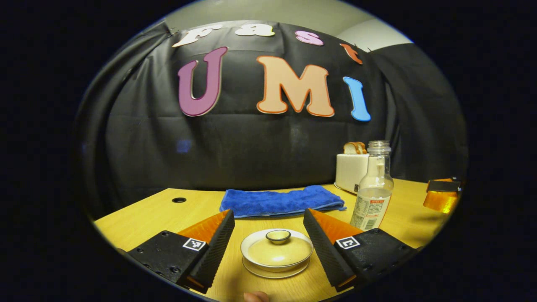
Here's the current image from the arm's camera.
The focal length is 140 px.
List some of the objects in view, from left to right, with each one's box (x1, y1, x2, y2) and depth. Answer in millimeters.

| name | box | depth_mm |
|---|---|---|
| purple letter U | [177, 47, 228, 116] | 417 |
| blue towel | [219, 185, 347, 218] | 302 |
| orange letter M | [257, 56, 334, 117] | 435 |
| white toaster | [334, 154, 369, 194] | 425 |
| blue letter I | [343, 76, 371, 121] | 539 |
| bread slice | [344, 141, 367, 154] | 419 |
| clear glass bottle | [350, 141, 394, 231] | 138 |

